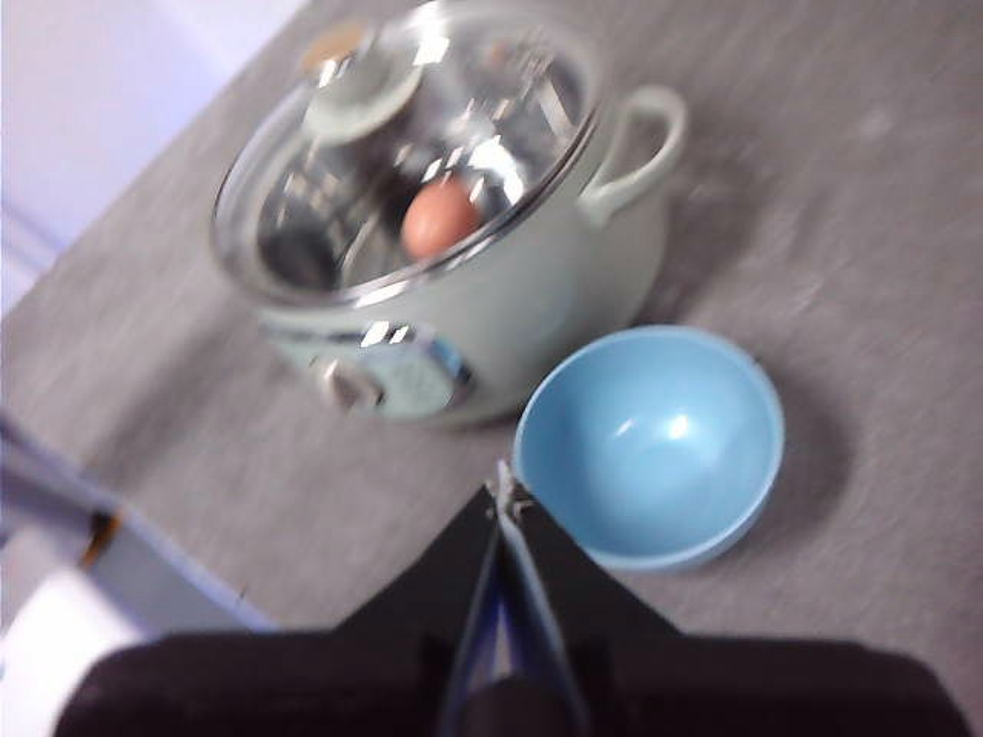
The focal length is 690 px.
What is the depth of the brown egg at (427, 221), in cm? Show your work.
True span ≈ 4.5 cm
Opposite edges: (403, 235), (467, 199)
Apparent span = √((467 − 403)² + (235 − 199)²) = 73 px
Depth = focal length × true span / apparent span = 690 × 4.5 / 73 = 42.5 cm
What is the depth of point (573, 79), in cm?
36.8
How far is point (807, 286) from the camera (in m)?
0.39
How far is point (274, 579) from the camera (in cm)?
42.1
